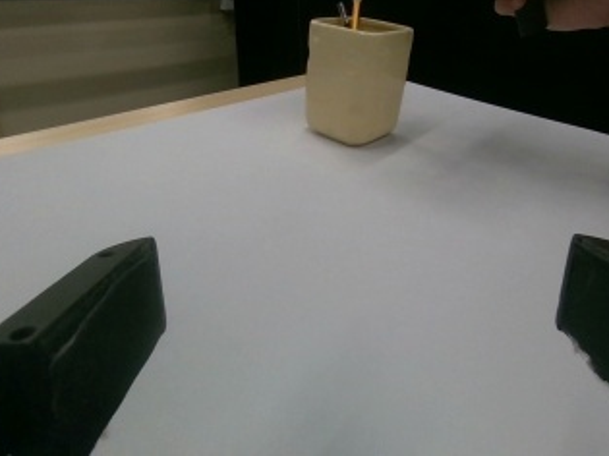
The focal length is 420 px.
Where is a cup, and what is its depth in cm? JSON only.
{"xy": [360, 58], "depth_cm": 37.6}
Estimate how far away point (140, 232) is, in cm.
28.0
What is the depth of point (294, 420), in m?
0.178
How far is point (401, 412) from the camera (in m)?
0.185
